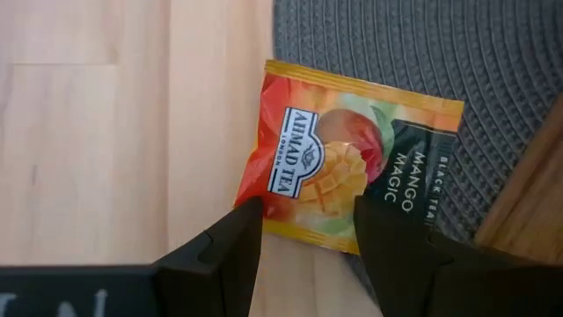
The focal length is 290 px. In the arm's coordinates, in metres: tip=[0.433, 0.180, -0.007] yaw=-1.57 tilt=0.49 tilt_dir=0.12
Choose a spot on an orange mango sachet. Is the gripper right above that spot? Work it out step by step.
Orange mango sachet: pixel (347, 167)
Going straight down, the gripper lands at: (310, 210)
Gap right in the image ~ 0.014 m
Gap up in the image ~ 0.016 m
Image right, in the arm's axes = (cos(yaw), sin(yaw)) = (cos(-1.57), sin(-1.57)) = (0.001, -1.000)
Image up, in the arm's axes = (-sin(yaw), cos(yaw)) = (1.000, 0.001)
Move = gap right * image right + gap up * image up = 0.014 * (0.001, -1.000) + 0.016 * (1.000, 0.001) = (0.016, -0.014) m
Goal = tip + move = (0.433, 0.180) + (0.016, -0.014) = (0.449, 0.166) m
Distance to move = sqrt(0.016**2 + (-0.014)**2) = 0.021 m
Lined up (within 0.02 m)? 0.021 >= 0.02, so no
